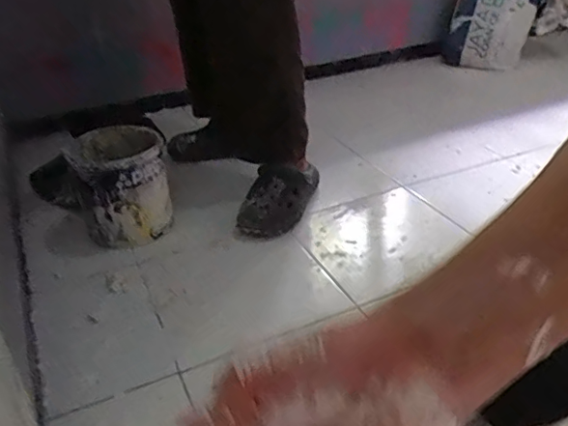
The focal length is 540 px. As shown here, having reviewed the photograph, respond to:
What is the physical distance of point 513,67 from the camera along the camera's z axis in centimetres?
204.9

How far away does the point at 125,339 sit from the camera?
0.871 meters

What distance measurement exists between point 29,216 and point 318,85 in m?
1.208

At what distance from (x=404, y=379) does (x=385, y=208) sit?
3.373 feet

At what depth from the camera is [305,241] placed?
1111mm

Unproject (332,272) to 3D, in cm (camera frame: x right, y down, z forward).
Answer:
(9.0, 11.1, 100.5)

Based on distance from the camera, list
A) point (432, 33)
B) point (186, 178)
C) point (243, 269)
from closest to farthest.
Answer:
point (243, 269) → point (186, 178) → point (432, 33)

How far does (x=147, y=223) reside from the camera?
110.1cm

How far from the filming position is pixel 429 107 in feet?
6.575

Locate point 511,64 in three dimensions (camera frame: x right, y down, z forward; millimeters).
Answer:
(851, -557, 2041)

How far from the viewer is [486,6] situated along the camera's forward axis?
1965 mm

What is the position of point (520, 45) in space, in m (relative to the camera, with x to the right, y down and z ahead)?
(0.885, -0.626, 2.043)

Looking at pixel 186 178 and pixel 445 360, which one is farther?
pixel 186 178

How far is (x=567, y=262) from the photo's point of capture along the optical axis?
0.710 feet

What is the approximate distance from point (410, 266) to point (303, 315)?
25.0cm

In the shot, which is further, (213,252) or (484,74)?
(484,74)

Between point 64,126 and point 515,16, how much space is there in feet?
5.292

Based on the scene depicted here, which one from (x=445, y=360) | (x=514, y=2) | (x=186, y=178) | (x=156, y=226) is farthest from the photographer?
(x=514, y=2)

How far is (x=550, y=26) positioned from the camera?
2.100 metres

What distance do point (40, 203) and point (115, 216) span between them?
0.845ft

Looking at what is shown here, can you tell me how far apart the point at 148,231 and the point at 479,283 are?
3.147 feet

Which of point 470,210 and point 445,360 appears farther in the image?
point 470,210

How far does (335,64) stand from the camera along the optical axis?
205.7cm
